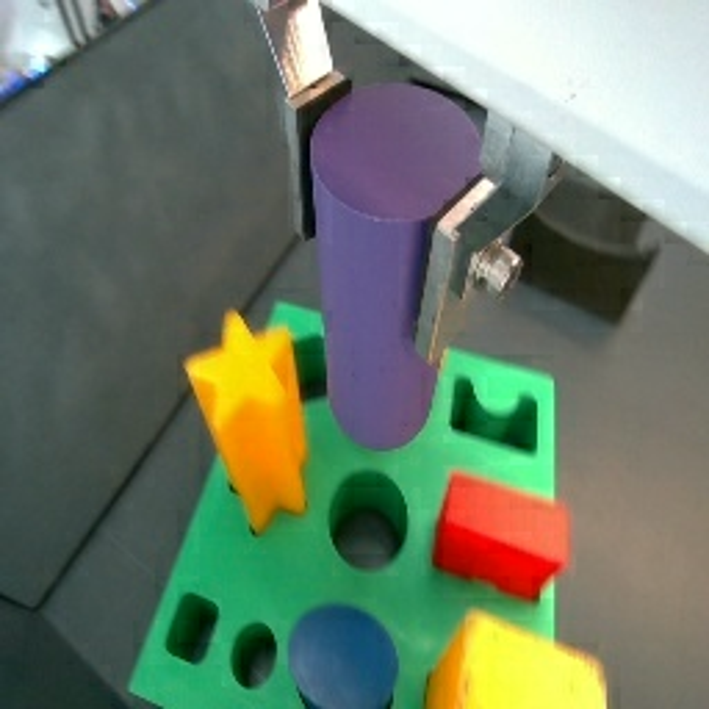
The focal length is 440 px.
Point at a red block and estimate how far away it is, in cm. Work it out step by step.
Position in the image: (502, 533)
Edges: (490, 584), (517, 491)
Size in pixels = sqrt((517 - 490)**2 + (584 - 491)**2) = 97 px
Physical size ~ 5.1 cm
Distance = focal length * physical size / size in pixels = 440 * 5.1 / 97 = 23.1 cm
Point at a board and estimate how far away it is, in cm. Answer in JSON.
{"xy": [228, 569], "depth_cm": 26.9}
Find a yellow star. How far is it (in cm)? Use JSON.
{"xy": [247, 416], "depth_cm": 21.7}
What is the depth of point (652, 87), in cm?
6.0
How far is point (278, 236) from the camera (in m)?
0.46
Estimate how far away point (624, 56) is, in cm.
6.1
